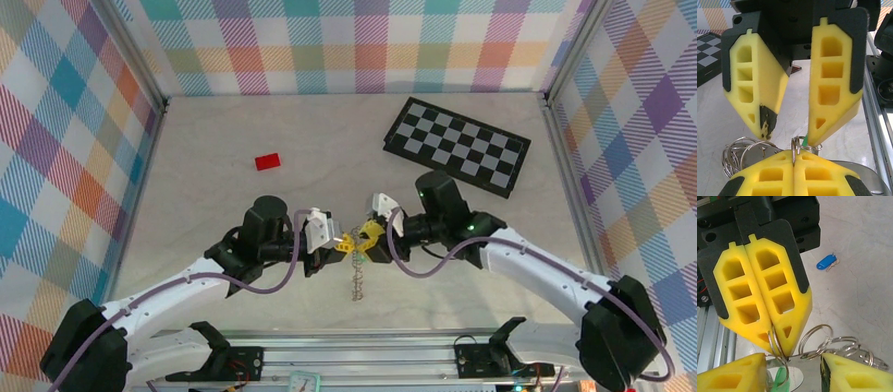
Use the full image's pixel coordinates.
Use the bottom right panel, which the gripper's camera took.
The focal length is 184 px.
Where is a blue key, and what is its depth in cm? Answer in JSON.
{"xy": [826, 262], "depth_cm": 38.2}
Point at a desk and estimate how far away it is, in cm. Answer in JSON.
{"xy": [886, 274], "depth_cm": 34.1}
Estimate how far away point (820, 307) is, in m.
0.325
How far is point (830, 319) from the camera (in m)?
0.306
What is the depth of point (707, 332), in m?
0.337
